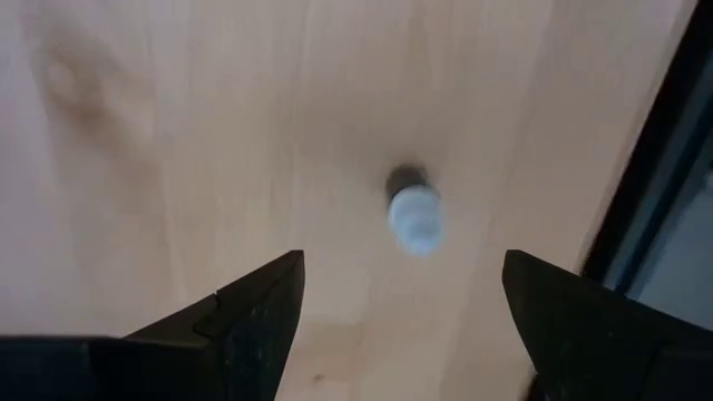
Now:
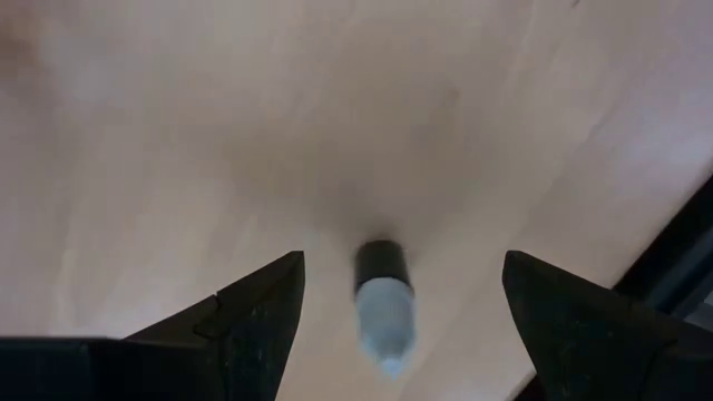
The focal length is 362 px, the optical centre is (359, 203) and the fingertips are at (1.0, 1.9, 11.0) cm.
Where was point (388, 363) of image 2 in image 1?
[418, 242]
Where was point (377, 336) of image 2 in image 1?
[408, 227]
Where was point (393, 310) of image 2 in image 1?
[421, 208]
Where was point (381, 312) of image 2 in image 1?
[411, 212]
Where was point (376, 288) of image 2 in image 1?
[404, 196]
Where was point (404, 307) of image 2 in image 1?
[431, 205]
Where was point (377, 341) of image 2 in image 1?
[409, 230]
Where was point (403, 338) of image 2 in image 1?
[432, 227]
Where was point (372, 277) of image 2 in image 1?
[400, 192]
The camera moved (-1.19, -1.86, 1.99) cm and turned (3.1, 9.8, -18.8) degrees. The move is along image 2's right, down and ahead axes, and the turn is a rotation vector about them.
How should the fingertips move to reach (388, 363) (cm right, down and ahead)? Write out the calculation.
Same point in image 1: (418, 242)
Lens distortion: small
Without the rotation = (418, 242) rotated by (-3.1, -9.8, 18.8) degrees = (338, 268)
Parallax in y = 268 - 363 = -95 px
Pixels from centre = 268 - 203 = 65 px
Depth = (focal length * move down - pixels from centre * move ahead) / parallax = (362 * (-1.86) - 65 * 1.99) / (-95) = (-673.32 - 129.35) / (-95) = -802.67 / (-95) = 8.4 cm
Right of the camera = (x - centre x) * depth / focal length = (388 - 359) * 8.4 / 362 = 0.7 cm
Down from the camera = (y - centre y) * depth / focal length = (363 - 203) * 8.4 / 362 = 3.7 cm
From the fingertips = (right, down, depth) - fingertips = (0.7, 3.7, 8.4) - (1.0, 1.9, 11.0) = (-0.3, 1.8, -2.6) cm
Would closing now pinch that exact spot? maybe
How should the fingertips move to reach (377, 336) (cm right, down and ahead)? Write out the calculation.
Same point in image 1: (408, 227)
Lens distortion: small
Without the rotation = (408, 227) rotated by (-3.1, -9.8, 18.8) degrees = (333, 251)
Parallax in y = 251 - 336 = -85 px
Pixels from centre = 251 - 203 = 48 px
Depth = (focal length * move down - pixels from centre * move ahead) / parallax = (362 * (-1.86) - 48 * 1.99) / (-85) = (-673.32 - 95.52) / (-85) = -768.84 / (-85) = 9.0 cm
Right of the camera = (x - centre x) * depth / focal length = (377 - 359) * 9.0 / 362 = 0.4 cm
Down from the camera = (y - centre y) * depth / focal length = (336 - 203) * 9.0 / 362 = 3.3 cm
From the fingertips = (right, down, depth) - fingertips = (0.4, 3.3, 9.0) - (1.0, 1.9, 11.0) = (-0.6, 1.4, -2.0) cm
Would closing now pinch that exact spot? yes
